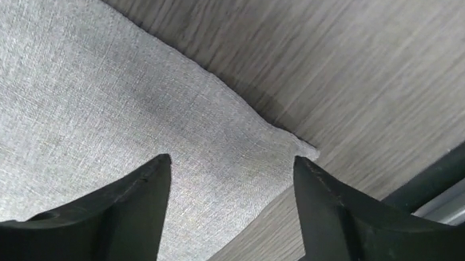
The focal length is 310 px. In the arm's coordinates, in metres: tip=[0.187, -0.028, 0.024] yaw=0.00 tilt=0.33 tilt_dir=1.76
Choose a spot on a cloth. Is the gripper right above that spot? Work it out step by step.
Cloth: pixel (85, 96)
Where the gripper would land: (233, 145)
Error right in the image ≈ -0.072 m
Error up in the image ≈ 0.026 m
Image right, in the arm's axes = (cos(yaw), sin(yaw)) = (cos(0.00), sin(0.00)) = (1.000, 0.000)
Image up, in the arm's axes = (-sin(yaw), cos(yaw)) = (0.000, 1.000)
Move = error right × image right + error up × image up = -0.072 × (1.000, 0.000) + 0.026 × (0.000, 1.000) = (-0.072, 0.026) m
New position = tip + move = (0.187, -0.028) + (-0.072, 0.026) = (0.115, -0.002) m
Distance to move = √((-0.072)² + 0.026²) = 0.077 m
Lined up (within 0.02 m)? 0.077 ≥ 0.02, so no
